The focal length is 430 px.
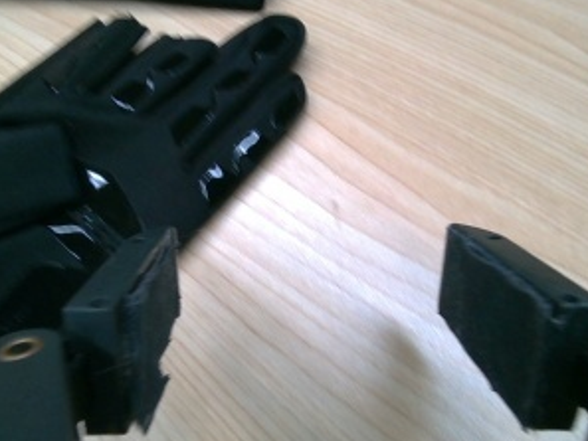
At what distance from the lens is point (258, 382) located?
11.3cm

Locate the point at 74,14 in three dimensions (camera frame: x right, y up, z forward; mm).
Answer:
(-102, 96, 194)

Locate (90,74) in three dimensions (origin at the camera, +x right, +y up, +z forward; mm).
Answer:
(-73, 52, 150)

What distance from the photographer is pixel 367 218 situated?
0.460 ft

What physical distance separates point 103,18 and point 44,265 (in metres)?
0.131

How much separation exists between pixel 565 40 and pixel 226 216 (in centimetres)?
16.6

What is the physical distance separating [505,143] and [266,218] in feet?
0.301

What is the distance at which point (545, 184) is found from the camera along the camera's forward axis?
0.149 meters

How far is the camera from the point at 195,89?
0.153 meters

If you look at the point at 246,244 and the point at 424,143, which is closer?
the point at 246,244

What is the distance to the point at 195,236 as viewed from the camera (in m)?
0.135

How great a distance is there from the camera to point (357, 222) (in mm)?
140

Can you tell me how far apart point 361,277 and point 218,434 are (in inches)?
2.29

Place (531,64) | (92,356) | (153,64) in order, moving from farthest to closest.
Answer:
(531,64) → (153,64) → (92,356)

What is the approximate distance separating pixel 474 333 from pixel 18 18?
226mm

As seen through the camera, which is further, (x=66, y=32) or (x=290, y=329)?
(x=66, y=32)

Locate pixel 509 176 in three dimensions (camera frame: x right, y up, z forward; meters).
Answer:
(0.074, 0.015, 0.151)

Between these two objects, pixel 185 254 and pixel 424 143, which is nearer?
pixel 185 254

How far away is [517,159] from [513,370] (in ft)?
0.339

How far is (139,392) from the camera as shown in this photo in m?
0.066

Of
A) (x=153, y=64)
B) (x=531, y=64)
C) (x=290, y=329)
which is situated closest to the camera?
(x=290, y=329)

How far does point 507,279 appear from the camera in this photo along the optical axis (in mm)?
74

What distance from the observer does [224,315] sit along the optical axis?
0.400ft
